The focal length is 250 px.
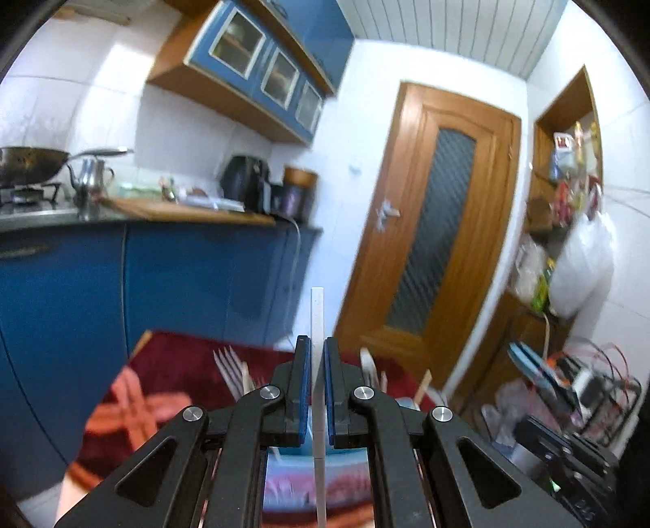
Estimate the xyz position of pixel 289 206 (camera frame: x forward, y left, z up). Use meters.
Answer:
(1.371, 0.172, 0.405)

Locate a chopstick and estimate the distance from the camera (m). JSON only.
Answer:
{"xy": [317, 313], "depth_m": 0.137}

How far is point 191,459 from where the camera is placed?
48 mm

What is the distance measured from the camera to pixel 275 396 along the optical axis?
3.00 inches

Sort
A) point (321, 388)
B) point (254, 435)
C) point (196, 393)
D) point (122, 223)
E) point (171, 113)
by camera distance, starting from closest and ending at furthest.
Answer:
point (254, 435) → point (321, 388) → point (196, 393) → point (122, 223) → point (171, 113)

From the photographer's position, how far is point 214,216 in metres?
0.68

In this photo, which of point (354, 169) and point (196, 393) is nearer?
point (196, 393)

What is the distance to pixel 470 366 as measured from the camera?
1248mm

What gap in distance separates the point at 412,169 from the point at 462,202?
346 mm

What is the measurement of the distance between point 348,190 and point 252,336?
1.02 m

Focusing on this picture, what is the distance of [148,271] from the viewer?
1.826ft

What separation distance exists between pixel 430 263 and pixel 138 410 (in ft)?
4.75

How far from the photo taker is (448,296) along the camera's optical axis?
1.35m

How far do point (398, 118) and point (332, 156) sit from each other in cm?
49.2

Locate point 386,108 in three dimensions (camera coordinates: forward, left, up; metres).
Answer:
(1.306, -0.428, 1.087)

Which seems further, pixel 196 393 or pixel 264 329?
pixel 264 329

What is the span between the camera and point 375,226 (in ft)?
4.51

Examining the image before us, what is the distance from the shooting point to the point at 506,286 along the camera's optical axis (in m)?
1.09
